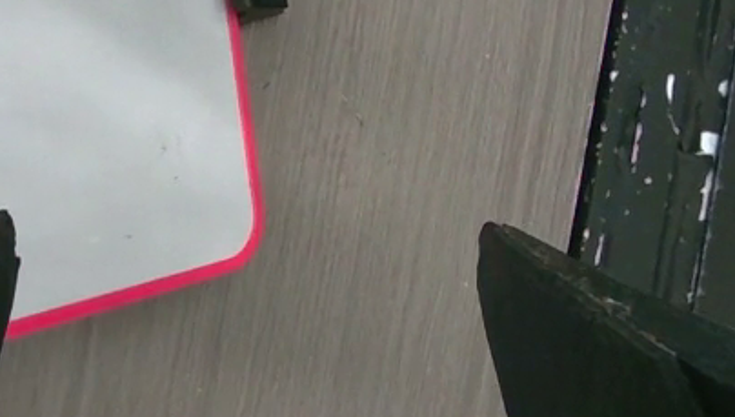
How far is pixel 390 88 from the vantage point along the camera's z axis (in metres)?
0.400

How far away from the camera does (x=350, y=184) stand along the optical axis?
1.308 ft

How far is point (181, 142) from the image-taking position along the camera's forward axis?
333 mm

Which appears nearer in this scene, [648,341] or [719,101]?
[648,341]

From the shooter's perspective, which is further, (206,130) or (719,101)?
(719,101)

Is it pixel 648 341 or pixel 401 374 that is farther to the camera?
pixel 401 374

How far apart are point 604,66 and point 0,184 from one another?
30.1 cm

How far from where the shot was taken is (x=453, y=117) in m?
0.405

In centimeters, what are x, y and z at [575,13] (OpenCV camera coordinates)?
(10.5, -10.0, 41.1)

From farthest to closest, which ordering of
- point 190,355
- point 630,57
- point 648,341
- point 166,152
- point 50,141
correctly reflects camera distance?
1. point 630,57
2. point 190,355
3. point 166,152
4. point 50,141
5. point 648,341

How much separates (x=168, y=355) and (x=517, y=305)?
0.289 meters

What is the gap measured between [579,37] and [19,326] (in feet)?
0.986

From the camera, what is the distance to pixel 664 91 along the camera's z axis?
1.374 feet

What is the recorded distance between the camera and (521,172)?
0.410 meters

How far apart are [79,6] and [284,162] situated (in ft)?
0.448

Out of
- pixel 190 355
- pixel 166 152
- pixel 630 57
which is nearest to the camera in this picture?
pixel 166 152

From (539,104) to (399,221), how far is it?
9.3cm

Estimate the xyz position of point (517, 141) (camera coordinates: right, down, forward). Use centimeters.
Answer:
(7.4, -3.5, 41.0)

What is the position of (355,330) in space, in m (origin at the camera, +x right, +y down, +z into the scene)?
(-0.007, 0.060, 0.402)

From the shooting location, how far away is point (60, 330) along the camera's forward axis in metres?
0.380

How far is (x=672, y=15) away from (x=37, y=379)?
14.57 inches

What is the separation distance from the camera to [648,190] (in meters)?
0.419

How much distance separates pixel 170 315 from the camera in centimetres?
38.8
